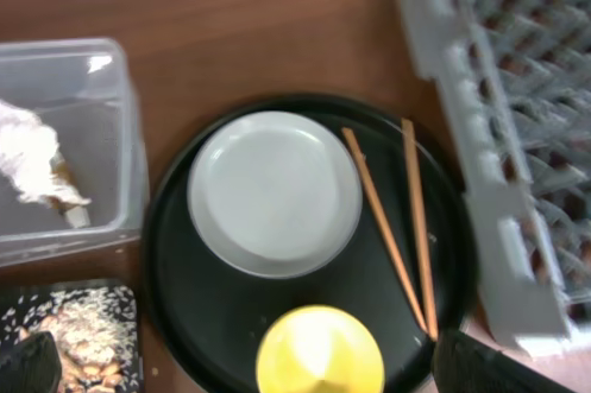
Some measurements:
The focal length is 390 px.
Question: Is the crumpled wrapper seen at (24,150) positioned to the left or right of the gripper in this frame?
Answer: Hmm, left.

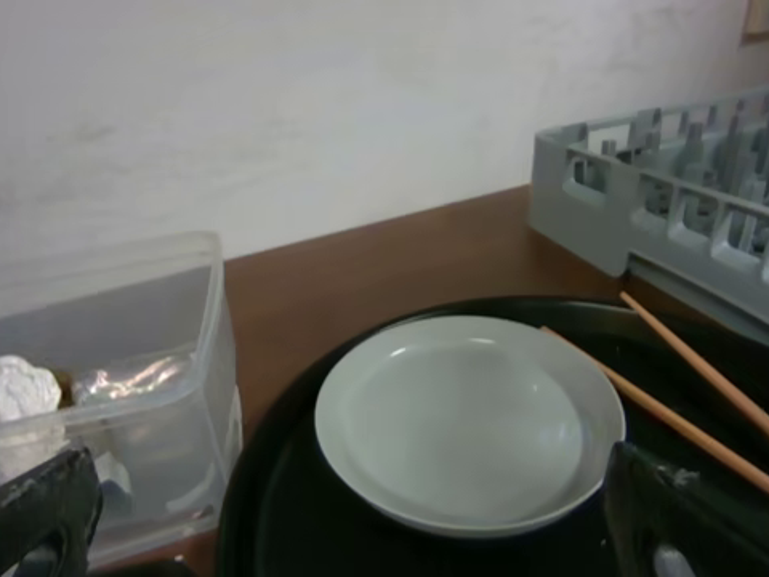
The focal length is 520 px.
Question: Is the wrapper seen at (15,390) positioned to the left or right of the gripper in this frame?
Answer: Hmm, left.

